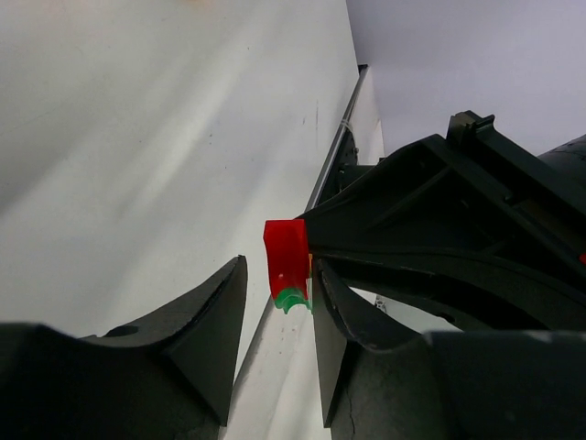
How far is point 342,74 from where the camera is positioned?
60.0cm

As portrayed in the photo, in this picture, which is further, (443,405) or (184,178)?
(184,178)

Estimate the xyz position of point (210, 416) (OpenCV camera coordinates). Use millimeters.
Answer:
(-22, 51, 94)

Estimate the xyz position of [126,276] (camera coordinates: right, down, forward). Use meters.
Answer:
(-0.109, 0.036, 0.235)

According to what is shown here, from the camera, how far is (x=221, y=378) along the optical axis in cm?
10.8

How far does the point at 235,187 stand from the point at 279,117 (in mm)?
117

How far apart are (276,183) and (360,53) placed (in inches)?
17.01

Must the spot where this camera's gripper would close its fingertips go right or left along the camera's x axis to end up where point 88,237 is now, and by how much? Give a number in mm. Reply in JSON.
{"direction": "left", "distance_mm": 113}

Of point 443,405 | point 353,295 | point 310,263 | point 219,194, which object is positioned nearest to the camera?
point 443,405

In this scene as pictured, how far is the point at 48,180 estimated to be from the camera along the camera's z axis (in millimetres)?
186

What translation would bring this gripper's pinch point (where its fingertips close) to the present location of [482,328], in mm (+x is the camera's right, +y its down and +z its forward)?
(88, 28, 3)

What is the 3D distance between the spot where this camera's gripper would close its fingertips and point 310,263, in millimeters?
17

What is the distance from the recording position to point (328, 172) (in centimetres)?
54.9

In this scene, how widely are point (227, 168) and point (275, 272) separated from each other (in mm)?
196

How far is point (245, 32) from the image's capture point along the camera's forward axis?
33.9cm

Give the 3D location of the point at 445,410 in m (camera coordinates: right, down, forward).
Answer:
(0.014, 0.017, 0.031)

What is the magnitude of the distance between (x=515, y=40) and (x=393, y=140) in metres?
0.304

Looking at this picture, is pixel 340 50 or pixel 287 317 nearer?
pixel 287 317

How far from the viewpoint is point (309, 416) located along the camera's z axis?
22.33 inches

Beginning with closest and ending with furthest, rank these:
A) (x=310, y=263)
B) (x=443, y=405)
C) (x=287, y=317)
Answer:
(x=443, y=405) → (x=310, y=263) → (x=287, y=317)

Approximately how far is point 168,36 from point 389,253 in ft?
0.724

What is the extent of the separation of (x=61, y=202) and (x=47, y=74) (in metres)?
0.066

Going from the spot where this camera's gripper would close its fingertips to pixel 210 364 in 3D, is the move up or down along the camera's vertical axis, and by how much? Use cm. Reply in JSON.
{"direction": "down", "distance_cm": 1.9}

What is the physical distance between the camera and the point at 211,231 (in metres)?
0.312

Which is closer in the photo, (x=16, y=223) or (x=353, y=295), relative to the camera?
(x=353, y=295)

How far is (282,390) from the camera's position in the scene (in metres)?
0.467

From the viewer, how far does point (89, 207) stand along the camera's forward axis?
0.681 feet
